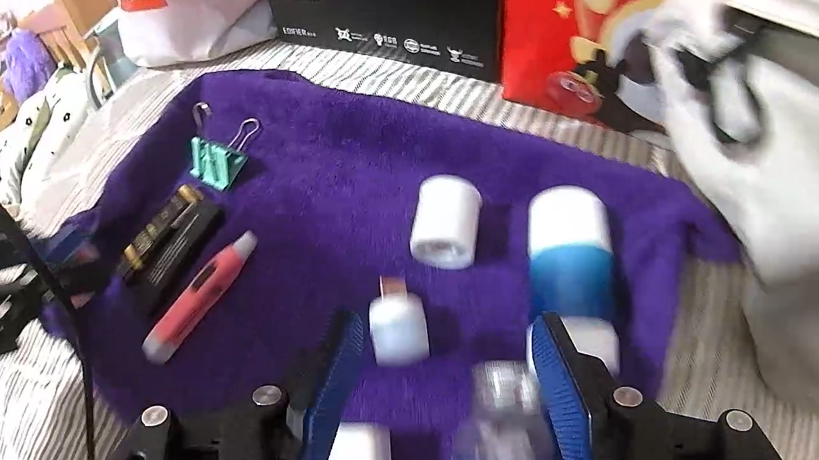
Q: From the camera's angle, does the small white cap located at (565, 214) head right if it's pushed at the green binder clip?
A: no
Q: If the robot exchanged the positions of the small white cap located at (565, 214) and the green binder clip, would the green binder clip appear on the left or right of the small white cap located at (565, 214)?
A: right
